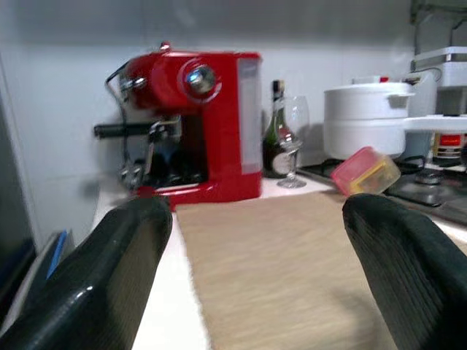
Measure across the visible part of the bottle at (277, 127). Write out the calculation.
Real size ≈ 23.2 cm
Edges: (274, 178), (280, 80)
Size in pixels = √((280 − 274)² + (178 − 80)²) = 98 px
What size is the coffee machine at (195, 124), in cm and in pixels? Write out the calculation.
Real size ≈ 30.1 cm
Edges: (95, 125), (260, 124)
Size in pixels = √((260 − 95)² + (125 − 124)²) = 165 px
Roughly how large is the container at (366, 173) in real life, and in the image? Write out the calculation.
Real size ≈ 9.7 cm
Edges: (342, 192), (389, 157)
Size in pixels = √((389 − 342)² + (192 − 157)²) = 59 px
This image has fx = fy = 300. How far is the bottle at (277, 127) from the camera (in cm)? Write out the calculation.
Depth = focal length × real size / size in pixels = 300 × 23.2 / 98 = 71.0 cm
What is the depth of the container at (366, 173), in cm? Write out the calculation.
Depth = focal length × real size / size in pixels = 300 × 9.7 / 59 = 49.3 cm
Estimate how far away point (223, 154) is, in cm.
53.5
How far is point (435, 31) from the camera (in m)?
0.974
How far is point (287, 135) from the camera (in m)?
0.663
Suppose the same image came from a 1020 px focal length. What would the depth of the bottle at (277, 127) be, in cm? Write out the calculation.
Depth = focal length × real size / size in pixels = 1020 × 23.2 / 98 = 241.5 cm
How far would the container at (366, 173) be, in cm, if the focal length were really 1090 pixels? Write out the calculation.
Depth = focal length × real size / size in pixels = 1090 × 9.7 / 59 = 179.2 cm
